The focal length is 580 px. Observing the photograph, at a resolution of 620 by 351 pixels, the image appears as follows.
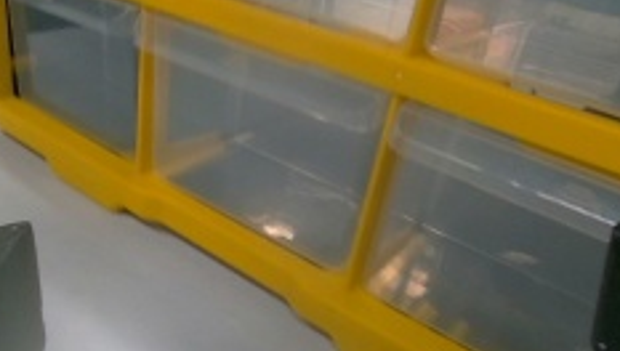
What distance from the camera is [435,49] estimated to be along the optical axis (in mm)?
186

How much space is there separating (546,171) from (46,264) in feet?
0.661

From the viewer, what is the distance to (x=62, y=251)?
10.03 inches

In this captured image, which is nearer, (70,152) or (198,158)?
(198,158)

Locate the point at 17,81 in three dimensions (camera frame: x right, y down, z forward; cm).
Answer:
(-17.3, -5.6, 33.0)

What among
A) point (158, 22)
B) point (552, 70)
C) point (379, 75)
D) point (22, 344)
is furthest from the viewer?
point (158, 22)

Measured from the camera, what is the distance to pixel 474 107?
0.177m

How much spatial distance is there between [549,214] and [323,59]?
87 millimetres

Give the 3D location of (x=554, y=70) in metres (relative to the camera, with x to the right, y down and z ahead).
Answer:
(0.069, -0.029, 0.170)

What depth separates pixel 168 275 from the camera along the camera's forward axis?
0.830ft

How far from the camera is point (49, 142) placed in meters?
0.302

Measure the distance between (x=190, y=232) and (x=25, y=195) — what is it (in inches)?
3.81

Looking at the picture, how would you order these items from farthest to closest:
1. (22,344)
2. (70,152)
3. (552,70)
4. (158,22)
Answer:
1. (70,152)
2. (158,22)
3. (552,70)
4. (22,344)

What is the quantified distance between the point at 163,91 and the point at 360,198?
0.350 ft

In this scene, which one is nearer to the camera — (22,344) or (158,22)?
(22,344)

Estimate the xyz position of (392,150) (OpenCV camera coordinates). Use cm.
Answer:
(2.7, -0.8, 20.0)

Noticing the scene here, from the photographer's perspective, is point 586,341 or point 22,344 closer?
point 22,344

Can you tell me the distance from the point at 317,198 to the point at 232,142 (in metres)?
0.046

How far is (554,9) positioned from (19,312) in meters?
0.154

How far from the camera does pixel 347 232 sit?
226mm

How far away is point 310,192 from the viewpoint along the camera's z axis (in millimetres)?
231

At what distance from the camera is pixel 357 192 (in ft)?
0.715

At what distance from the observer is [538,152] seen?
171mm
